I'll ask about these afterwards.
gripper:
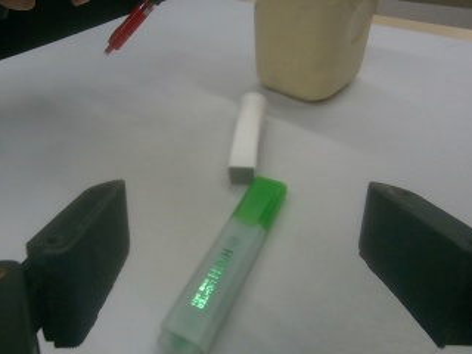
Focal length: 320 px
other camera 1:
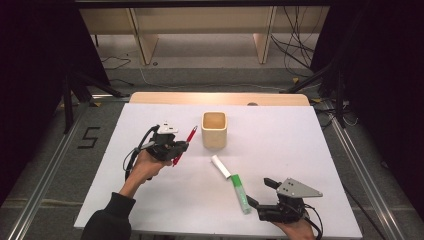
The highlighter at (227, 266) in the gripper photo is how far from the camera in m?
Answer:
0.169 meters.
